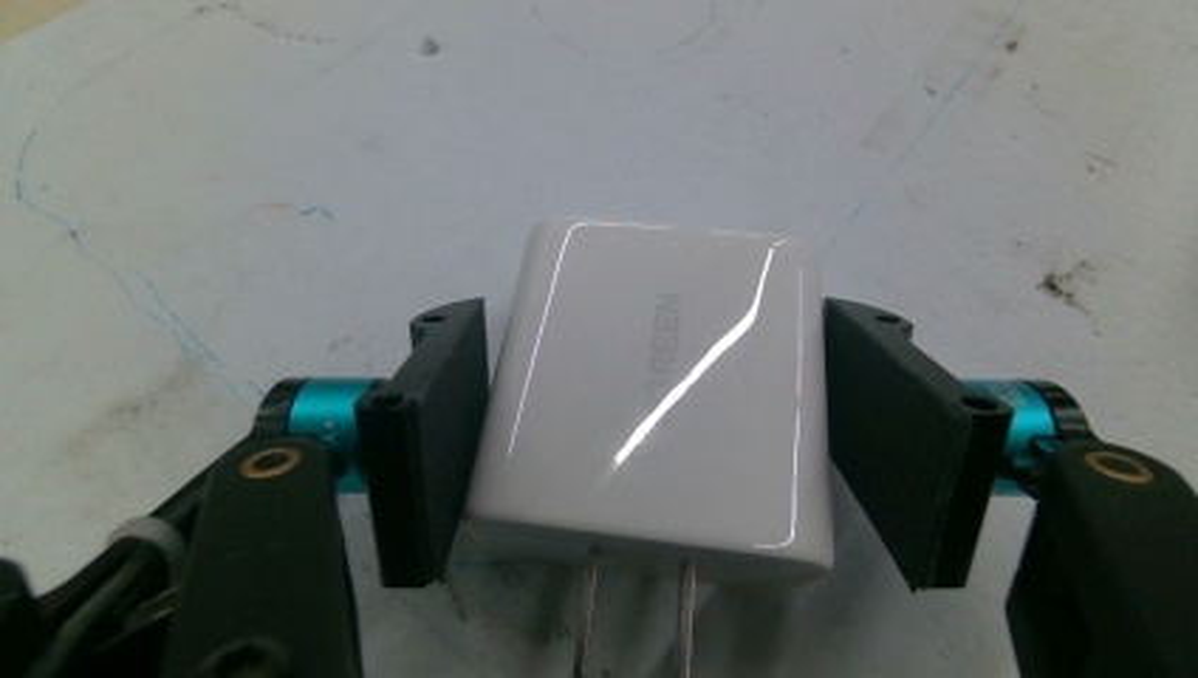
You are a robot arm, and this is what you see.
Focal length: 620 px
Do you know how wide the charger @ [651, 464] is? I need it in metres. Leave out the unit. 0.043
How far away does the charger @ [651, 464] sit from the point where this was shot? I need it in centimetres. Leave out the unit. 7.5
